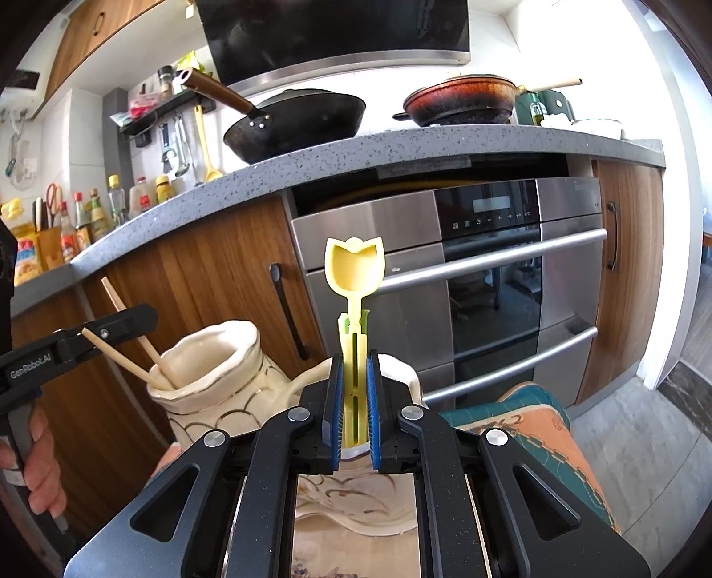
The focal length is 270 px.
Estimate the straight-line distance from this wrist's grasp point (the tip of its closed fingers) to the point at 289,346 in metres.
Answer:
0.30

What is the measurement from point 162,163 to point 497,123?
109.3 centimetres

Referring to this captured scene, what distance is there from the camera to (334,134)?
21.22 inches

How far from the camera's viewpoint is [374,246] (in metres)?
0.12

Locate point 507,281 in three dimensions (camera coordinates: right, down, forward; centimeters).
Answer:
(24.9, -2.1, 40.4)

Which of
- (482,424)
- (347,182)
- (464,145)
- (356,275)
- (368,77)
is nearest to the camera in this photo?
(356,275)

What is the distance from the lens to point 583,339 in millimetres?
413

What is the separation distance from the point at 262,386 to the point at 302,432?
0.08 m

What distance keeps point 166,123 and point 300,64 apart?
0.52 metres

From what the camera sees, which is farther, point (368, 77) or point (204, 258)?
point (368, 77)

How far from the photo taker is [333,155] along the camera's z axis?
302 mm

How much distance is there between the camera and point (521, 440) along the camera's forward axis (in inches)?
7.08

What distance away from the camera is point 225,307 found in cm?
38.1

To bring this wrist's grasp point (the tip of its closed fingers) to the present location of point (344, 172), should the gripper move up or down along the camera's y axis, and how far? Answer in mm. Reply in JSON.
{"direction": "up", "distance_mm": 185}

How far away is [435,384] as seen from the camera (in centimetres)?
45.8

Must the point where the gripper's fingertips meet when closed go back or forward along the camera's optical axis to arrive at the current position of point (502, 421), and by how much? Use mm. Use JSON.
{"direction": "forward", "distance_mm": 78}

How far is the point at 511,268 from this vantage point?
0.40 metres

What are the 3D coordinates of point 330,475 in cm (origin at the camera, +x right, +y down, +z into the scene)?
(-1.2, 8.8, 11.1)

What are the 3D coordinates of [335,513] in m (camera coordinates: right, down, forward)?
(-0.015, 0.156, 0.148)

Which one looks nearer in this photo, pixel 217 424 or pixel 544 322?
pixel 217 424

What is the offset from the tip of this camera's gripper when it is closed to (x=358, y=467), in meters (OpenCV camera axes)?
(0.000, 0.043, -0.022)

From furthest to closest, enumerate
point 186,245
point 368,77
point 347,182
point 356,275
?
point 368,77, point 347,182, point 186,245, point 356,275

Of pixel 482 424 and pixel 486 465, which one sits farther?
pixel 482 424

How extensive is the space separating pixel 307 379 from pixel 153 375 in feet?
0.33

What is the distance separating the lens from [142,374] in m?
0.11

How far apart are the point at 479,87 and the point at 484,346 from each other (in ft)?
1.83

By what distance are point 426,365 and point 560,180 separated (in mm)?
411
